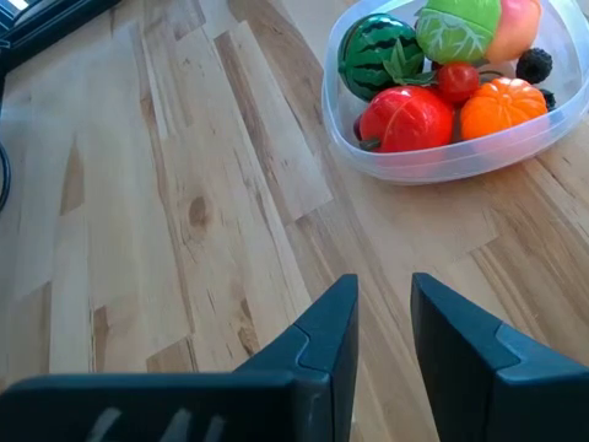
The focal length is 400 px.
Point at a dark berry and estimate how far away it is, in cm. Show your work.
Pixel: (535, 62)
Endpoints: (518, 60), (549, 70)
Apparent span = √((549 − 518)² + (70 − 60)²) = 33 px
Physical span ≈ 2.3 cm
Distance = focal length × physical span ÷ apparent span = 400 × 2.3 ÷ 33 = 27.9 cm
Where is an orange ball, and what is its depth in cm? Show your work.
Pixel: (506, 103)
Endpoints: (461, 117), (539, 91)
Apparent span = √((539 − 461)² + (117 − 91)²) = 82 px
Physical span ≈ 5.1 cm
Distance = focal length × physical span ÷ apparent span = 400 × 5.1 ÷ 82 = 24.9 cm
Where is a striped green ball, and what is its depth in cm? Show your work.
Pixel: (374, 32)
Endpoints: (347, 87), (400, 21)
Apparent span = √((400 − 347)² + (87 − 21)²) = 85 px
Physical span ≈ 5.9 cm
Distance = focal length × physical span ÷ apparent span = 400 × 5.9 ÷ 85 = 27.8 cm
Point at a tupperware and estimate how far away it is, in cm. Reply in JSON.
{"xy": [468, 158], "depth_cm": 25.0}
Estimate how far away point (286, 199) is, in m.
0.315
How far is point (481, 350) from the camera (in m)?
0.065
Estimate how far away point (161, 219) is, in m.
0.354
